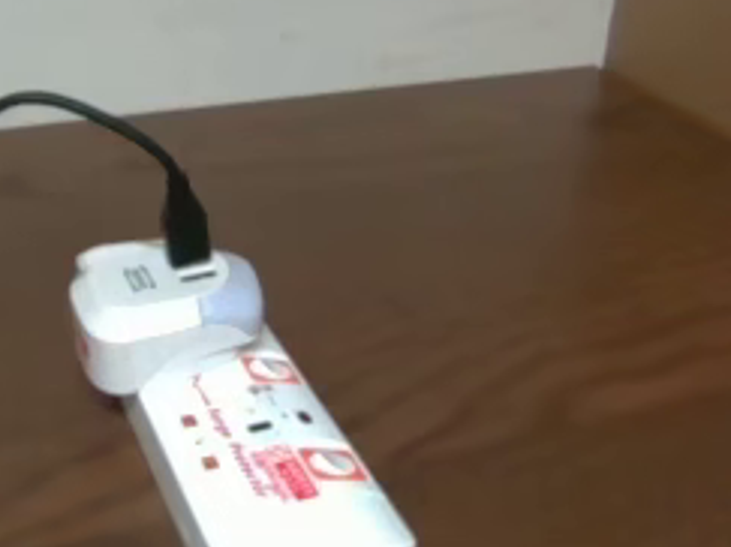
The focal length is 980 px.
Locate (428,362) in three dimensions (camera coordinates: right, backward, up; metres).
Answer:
(0.025, -0.420, -0.037)

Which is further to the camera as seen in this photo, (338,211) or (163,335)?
(338,211)

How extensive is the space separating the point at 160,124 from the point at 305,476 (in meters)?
0.36

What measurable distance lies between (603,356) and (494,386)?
2.18 inches

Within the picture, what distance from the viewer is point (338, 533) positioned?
296 millimetres

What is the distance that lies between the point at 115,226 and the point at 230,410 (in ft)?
0.63

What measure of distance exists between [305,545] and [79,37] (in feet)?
1.31

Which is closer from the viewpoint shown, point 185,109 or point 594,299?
point 594,299

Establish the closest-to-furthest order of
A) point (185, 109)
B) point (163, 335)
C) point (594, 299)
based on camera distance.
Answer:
1. point (163, 335)
2. point (594, 299)
3. point (185, 109)

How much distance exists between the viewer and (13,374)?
383mm

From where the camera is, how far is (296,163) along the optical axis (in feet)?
1.91

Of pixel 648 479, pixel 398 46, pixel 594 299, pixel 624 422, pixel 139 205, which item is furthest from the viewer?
pixel 398 46

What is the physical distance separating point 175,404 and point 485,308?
0.575ft

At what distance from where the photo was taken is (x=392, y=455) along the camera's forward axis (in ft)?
1.20

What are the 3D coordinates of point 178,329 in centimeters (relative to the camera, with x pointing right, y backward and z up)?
(-6.6, -33.9, -2.0)

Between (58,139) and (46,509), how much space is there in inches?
12.43

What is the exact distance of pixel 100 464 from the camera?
34.5cm

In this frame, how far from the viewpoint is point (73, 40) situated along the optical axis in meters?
0.58

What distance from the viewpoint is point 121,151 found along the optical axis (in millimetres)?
575

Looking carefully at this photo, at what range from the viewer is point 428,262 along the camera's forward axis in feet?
1.61

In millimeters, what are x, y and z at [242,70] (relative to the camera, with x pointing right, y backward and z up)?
(-83, -642, 135)

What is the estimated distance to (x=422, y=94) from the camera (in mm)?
692
